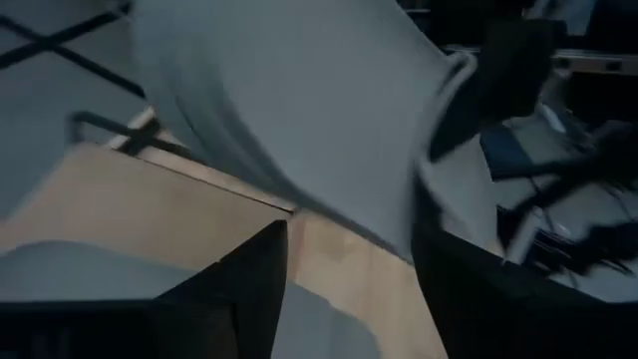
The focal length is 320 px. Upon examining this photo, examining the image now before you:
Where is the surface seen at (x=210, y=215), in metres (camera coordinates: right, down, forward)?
(-0.097, 0.030, 0.284)

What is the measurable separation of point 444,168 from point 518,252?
0.680 meters

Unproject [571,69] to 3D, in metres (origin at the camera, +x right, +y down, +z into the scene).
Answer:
(0.135, -0.061, 0.172)

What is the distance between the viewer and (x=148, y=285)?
21.2 cm

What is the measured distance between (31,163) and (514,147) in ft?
8.379

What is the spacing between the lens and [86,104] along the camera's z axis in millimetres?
1477

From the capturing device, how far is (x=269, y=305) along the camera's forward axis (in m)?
0.083

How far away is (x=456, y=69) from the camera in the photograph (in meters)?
0.158

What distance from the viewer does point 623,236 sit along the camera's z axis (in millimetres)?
727

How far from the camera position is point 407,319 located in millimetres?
498

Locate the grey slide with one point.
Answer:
[298, 119]

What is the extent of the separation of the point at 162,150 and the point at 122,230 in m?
0.266

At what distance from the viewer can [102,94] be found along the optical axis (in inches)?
61.01

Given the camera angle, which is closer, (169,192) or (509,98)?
(509,98)

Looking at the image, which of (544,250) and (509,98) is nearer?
(509,98)

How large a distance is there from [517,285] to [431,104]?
0.106m

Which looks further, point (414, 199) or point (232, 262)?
point (414, 199)

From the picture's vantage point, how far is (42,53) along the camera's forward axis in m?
1.543
